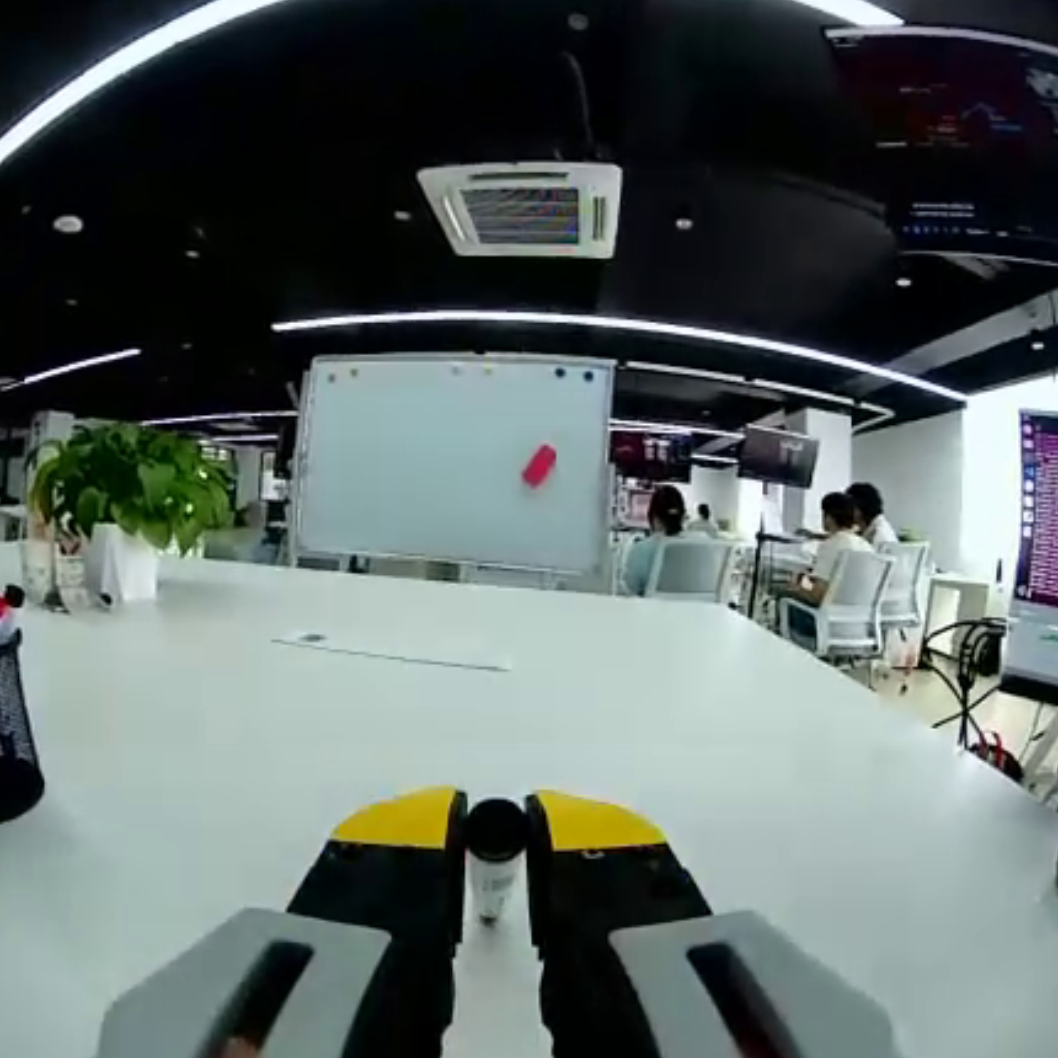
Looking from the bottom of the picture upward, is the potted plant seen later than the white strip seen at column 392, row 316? No
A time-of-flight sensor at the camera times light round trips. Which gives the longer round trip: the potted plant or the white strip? The white strip
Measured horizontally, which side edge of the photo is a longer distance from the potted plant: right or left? Right
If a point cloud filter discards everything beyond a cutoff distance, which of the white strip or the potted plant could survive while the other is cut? The potted plant
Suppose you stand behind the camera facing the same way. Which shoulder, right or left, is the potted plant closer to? Left
